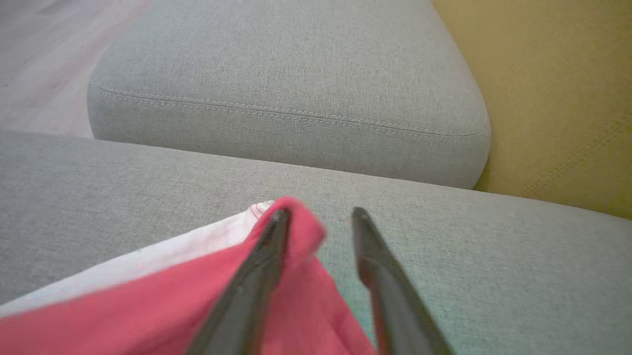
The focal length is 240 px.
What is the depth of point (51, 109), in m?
0.699
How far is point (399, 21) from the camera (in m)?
0.397
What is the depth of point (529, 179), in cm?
30.8
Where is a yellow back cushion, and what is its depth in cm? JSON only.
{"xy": [545, 47], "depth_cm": 28.4}
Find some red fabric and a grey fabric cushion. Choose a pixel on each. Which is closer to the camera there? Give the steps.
Red fabric: at (115, 321), depth ≈ 11.1 cm
Grey fabric cushion: at (319, 84), depth ≈ 28.6 cm
Depths: 11.1 < 28.6
Answer: red fabric
